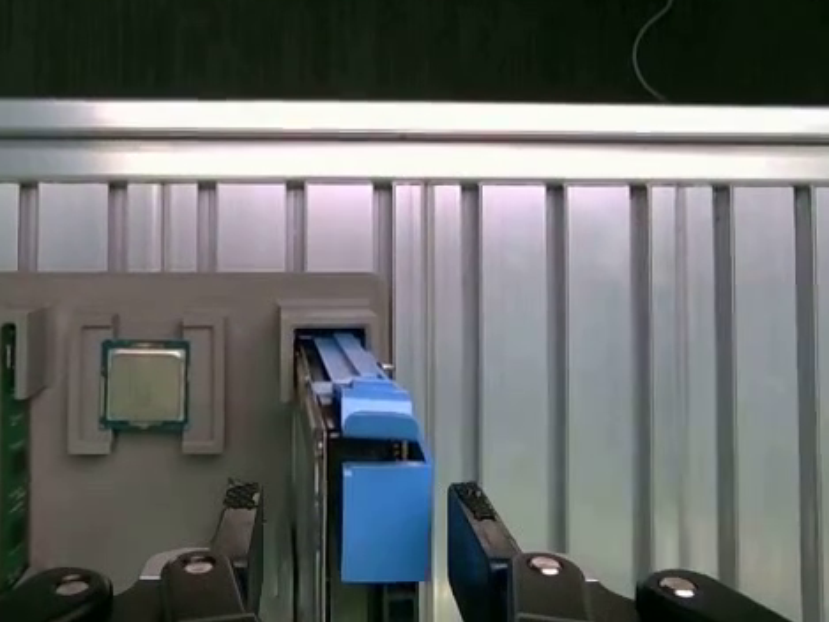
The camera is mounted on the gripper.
Question: Quick one: is the processor chip at 145,386 under 1 centimetre wide?
Answer: no

Question: I want to know how far the green memory stick at 13,456 is from the camera.
Answer: about 27.9 centimetres

Question: nearer the camera? the processor chip at 145,386 or the disk at 361,456
Answer: the disk

